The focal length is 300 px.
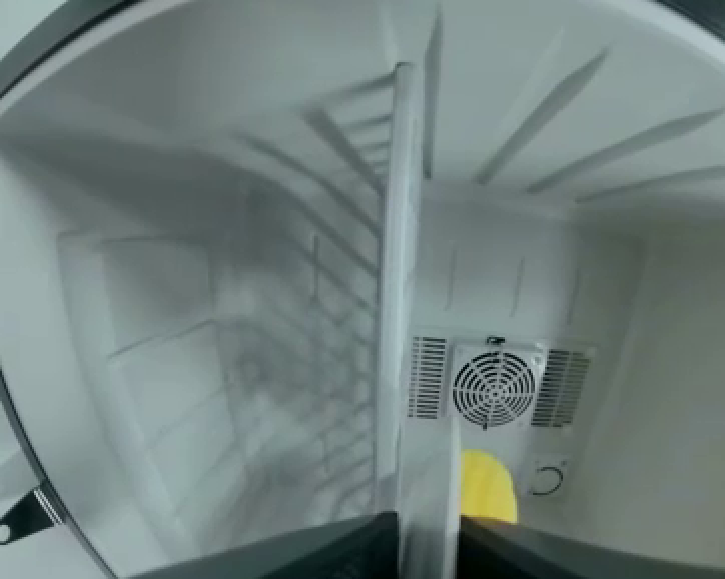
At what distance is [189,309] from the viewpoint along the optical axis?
9.12 inches

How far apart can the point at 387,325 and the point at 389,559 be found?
84mm

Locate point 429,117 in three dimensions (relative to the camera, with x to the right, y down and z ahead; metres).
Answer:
(0.024, -0.071, 0.119)

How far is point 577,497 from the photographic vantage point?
9.26 inches

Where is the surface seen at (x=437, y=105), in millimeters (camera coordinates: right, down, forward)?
(25, -70, 108)

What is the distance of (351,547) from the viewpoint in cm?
6.7

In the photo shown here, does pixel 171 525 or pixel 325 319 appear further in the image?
pixel 325 319

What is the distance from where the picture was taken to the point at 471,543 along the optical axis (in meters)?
0.067

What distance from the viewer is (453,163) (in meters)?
0.181

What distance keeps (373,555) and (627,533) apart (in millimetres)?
280

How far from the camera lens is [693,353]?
0.464 ft

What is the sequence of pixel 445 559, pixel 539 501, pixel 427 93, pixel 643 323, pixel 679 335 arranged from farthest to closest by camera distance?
pixel 539 501
pixel 643 323
pixel 679 335
pixel 427 93
pixel 445 559

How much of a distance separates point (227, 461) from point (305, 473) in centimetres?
10.7

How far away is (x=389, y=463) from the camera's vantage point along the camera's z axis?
0.109 meters

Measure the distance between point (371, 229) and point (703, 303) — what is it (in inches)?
10.87

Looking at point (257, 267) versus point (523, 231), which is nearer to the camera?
point (523, 231)

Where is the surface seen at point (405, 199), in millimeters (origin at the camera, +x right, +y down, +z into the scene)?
(12, -27, 90)

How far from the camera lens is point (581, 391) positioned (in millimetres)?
243

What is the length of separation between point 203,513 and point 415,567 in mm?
232

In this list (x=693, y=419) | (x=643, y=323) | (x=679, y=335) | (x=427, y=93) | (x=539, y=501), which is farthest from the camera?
(x=539, y=501)

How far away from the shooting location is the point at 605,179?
13.5cm

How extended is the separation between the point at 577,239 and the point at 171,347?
34.1 centimetres
